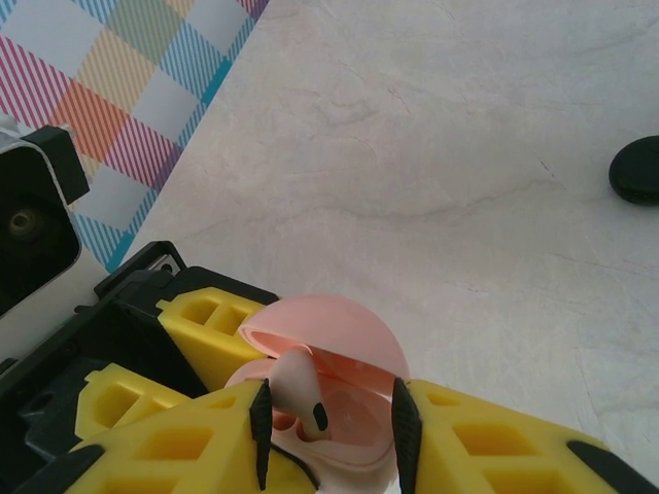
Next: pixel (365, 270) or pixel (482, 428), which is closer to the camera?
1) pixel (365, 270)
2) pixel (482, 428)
2
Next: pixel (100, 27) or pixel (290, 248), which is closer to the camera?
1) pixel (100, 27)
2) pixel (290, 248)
2
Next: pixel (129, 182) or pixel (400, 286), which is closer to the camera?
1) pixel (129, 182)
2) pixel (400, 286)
2
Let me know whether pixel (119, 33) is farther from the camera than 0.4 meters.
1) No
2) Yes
2
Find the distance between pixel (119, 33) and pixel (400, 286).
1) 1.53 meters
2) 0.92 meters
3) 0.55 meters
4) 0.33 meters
3
